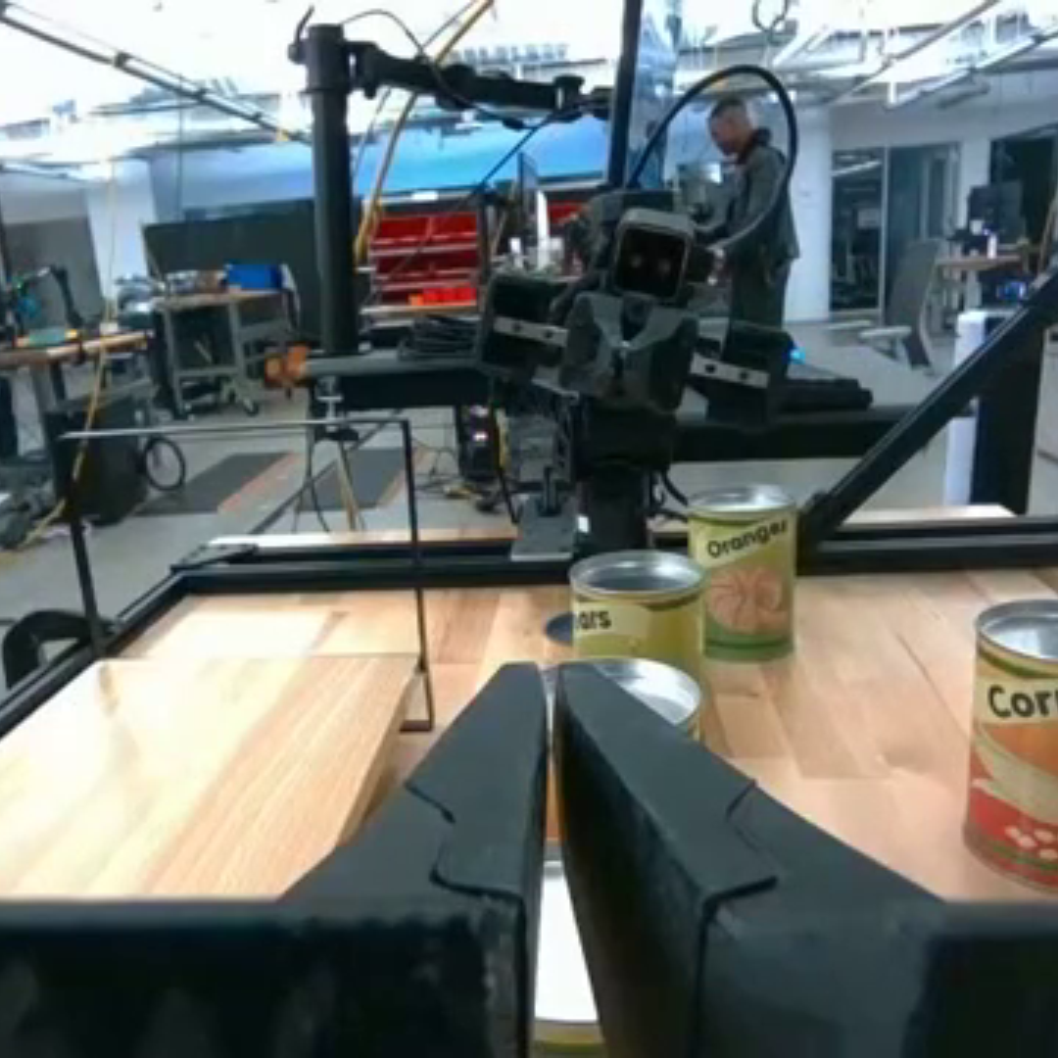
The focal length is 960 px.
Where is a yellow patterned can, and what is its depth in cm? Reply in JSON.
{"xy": [742, 518], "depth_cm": 57.6}
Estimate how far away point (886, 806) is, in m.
0.433
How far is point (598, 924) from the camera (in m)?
0.082
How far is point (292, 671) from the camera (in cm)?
52.8
